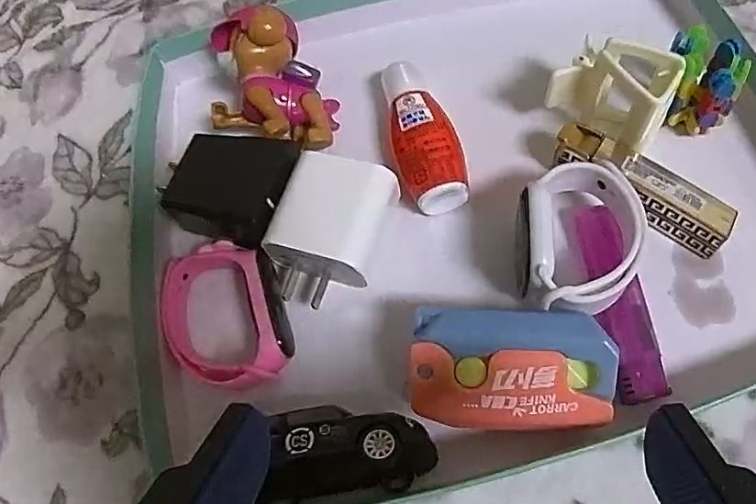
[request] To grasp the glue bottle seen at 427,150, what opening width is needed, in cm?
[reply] 2.8 cm
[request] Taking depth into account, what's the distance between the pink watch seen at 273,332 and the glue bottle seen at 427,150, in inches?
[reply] 3.7 in
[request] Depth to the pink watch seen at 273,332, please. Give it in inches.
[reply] 7.7 in
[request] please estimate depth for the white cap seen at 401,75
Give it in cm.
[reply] 24.4 cm
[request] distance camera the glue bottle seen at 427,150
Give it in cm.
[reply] 22.4 cm
